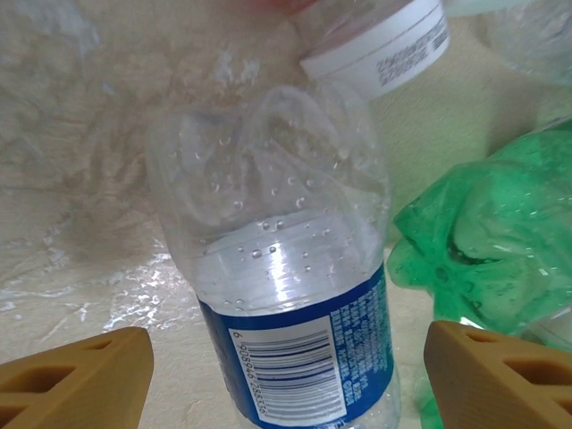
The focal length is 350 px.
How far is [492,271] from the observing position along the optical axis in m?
0.100

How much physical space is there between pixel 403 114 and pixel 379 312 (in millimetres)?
82

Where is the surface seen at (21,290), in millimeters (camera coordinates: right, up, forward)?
(-84, -25, 111)

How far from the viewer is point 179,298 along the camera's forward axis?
0.421ft

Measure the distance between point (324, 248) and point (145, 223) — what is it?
0.219ft

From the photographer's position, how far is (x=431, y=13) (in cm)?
8.5

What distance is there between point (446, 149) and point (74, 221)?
144 mm

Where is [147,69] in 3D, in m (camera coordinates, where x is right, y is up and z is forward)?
(-0.041, 0.043, 0.105)

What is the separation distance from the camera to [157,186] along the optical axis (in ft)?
0.374

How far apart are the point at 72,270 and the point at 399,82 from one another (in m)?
0.114

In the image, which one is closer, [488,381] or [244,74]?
[488,381]

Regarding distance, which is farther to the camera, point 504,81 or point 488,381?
point 504,81

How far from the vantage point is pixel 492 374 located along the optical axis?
6.5 centimetres

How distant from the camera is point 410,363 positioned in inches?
7.03

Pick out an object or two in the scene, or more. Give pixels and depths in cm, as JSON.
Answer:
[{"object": "green bottle", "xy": [492, 241], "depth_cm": 10.0}, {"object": "worktop", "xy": [71, 180], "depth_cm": 10.6}]

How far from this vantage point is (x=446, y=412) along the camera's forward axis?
0.084 metres

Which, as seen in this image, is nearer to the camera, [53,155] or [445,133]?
[53,155]

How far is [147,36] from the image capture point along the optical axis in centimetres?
10.2
